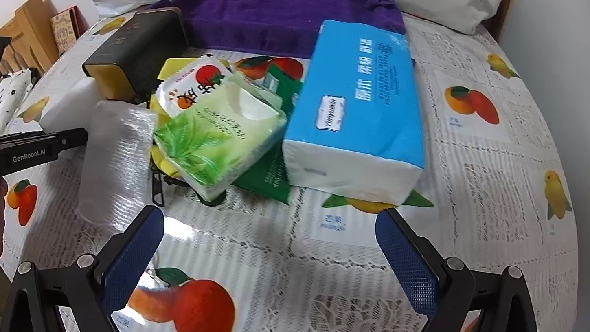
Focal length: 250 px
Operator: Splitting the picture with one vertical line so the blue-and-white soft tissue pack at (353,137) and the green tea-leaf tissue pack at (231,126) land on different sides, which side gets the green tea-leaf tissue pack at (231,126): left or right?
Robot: left
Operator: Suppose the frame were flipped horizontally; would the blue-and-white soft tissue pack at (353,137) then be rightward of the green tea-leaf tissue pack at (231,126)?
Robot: no
